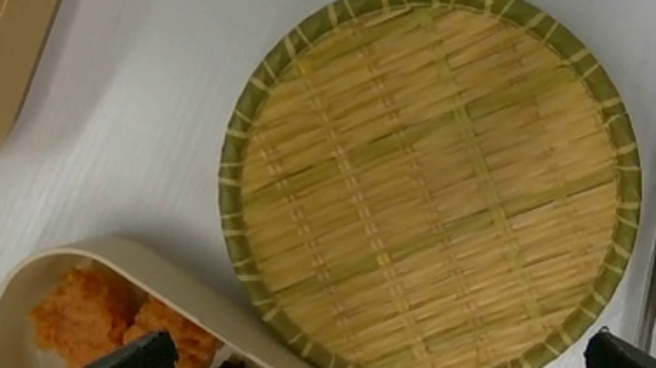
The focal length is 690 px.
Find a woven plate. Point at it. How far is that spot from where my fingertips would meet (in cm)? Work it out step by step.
Where the fingertips would meet: at (375, 341), depth: about 14.9 cm
Woven plate: at (430, 177), depth: about 30.0 cm
Ahead = object depth - fingertip depth = 30.0 - 14.9 = 15.1 cm
Right of the fingertips: about 2.0 cm
Down from the fingertips: about -5.1 cm
Straight-line distance = sqrt(ahead^2 + right^2 + down^2) = sqrt(15.1^2 + 2.0^2 + (-5.1)^2) = 16.1 cm
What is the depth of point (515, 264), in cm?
30.1
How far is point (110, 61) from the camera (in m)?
0.311
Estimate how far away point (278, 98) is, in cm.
29.0
